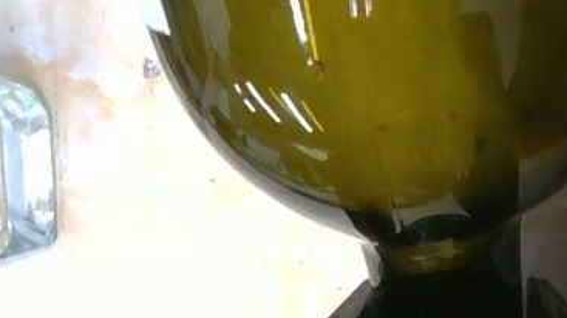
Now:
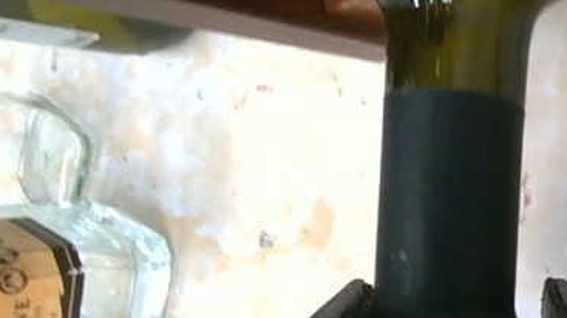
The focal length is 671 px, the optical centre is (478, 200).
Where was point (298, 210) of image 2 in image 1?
hidden
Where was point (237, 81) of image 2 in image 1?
out of view
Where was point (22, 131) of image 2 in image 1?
out of view
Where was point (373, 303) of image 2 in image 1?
on the gripper
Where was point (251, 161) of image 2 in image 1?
out of view
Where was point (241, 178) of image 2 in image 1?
out of view
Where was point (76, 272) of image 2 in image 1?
out of view
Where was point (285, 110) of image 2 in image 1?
out of view
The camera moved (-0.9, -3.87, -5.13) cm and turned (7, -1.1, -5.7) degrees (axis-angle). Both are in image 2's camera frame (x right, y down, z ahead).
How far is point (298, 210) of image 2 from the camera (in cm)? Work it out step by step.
Match in image 1: hidden, so can't triangulate
Depth ~ 24.1 cm
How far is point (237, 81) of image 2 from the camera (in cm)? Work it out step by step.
Match in image 1: out of view, so can't triangulate
Depth ~ 25.2 cm
